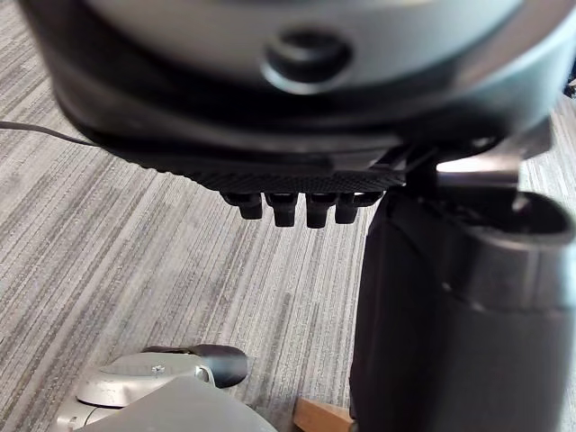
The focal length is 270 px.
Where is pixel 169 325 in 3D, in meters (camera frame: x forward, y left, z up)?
(0.540, 0.260, -0.191)

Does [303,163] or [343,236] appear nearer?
[303,163]

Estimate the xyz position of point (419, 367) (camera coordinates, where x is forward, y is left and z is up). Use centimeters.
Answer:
(4.5, -2.0, -2.3)

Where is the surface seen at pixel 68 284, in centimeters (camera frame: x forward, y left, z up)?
(51.5, 44.4, -10.5)

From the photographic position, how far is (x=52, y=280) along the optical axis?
50.9cm

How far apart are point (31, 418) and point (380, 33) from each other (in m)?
0.704

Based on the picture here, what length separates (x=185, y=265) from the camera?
586mm

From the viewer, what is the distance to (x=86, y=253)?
0.541m

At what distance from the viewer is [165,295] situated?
555 millimetres

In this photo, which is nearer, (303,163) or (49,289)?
(303,163)

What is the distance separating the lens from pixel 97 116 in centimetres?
5.0

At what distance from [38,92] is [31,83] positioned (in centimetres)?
3.1

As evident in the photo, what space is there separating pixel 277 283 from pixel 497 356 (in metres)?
0.603

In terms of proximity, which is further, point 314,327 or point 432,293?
point 314,327

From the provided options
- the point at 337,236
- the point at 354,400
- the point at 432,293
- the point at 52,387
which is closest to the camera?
the point at 432,293

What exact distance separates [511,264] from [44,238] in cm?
71.9

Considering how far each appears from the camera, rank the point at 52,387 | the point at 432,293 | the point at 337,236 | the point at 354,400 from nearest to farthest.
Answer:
the point at 432,293 → the point at 354,400 → the point at 52,387 → the point at 337,236

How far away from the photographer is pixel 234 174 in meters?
0.070

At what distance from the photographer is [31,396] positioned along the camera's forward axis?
1.463ft

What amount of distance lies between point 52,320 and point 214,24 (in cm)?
66.1

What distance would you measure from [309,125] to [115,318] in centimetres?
61.8

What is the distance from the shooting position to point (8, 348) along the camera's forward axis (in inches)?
18.03

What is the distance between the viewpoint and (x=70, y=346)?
19.02 inches
